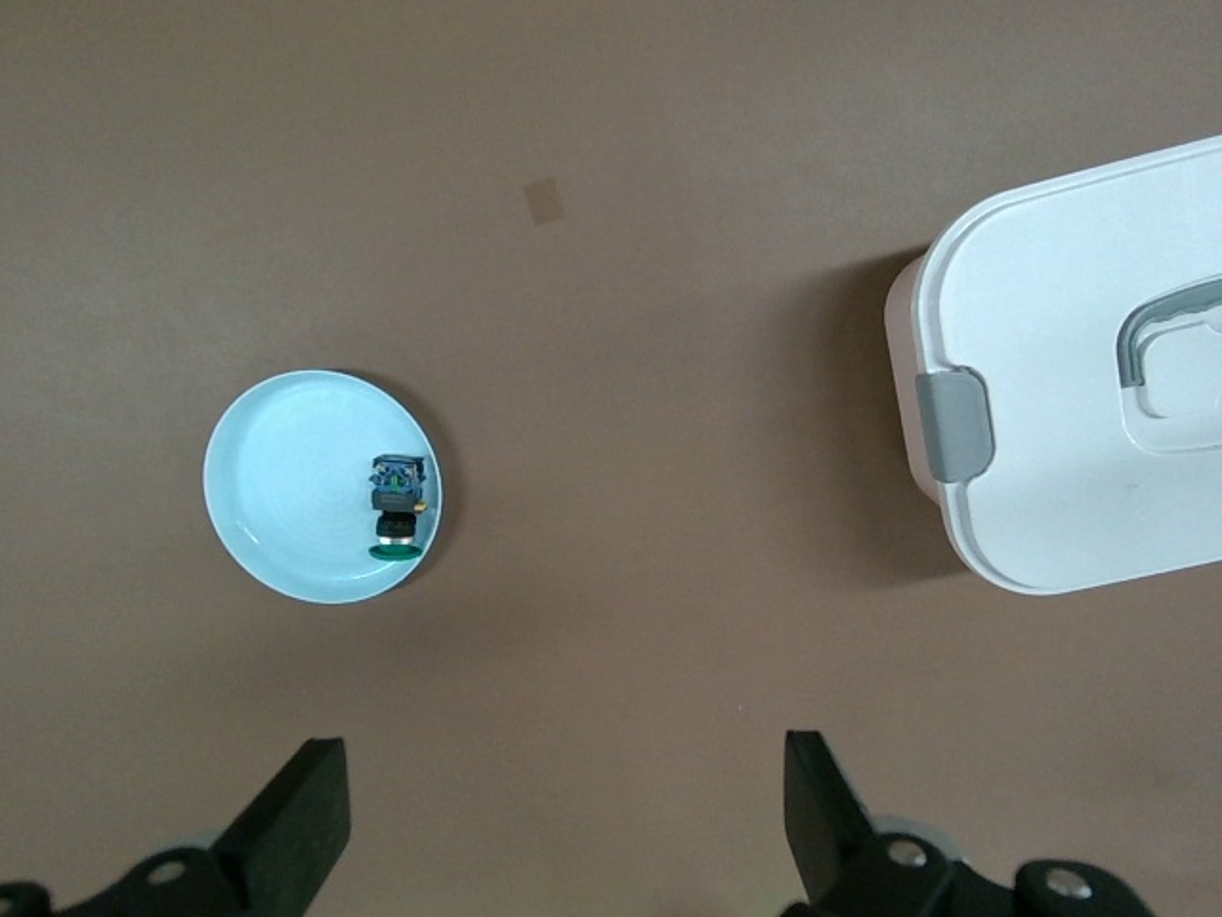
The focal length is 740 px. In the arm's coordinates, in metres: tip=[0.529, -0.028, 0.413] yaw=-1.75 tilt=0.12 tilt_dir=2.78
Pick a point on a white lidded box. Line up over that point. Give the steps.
White lidded box: at (1072, 381)
Going straight down, the gripper lands at: (615, 437)
Error right in the picture: about 0.260 m
Error up in the picture: about 0.053 m
Picture right, in the arm's axes = (cos(yaw), sin(yaw)) = (cos(-1.75), sin(-1.75)) = (-0.178, -0.984)
Picture up, in the arm's axes = (-sin(yaw), cos(yaw)) = (0.984, -0.178)
Move = error right * picture right + error up * picture up = 0.260 * (-0.178, -0.984) + 0.053 * (0.984, -0.178) = (0.006, -0.265) m
Goal = tip + move = (0.529, -0.028) + (0.006, -0.265) = (0.535, -0.293) m
Length of the move = sqrt(0.006^2 + (-0.265)^2) = 0.265 m
Already lined up (within 0.02 m)? 0.265 >= 0.02, so no
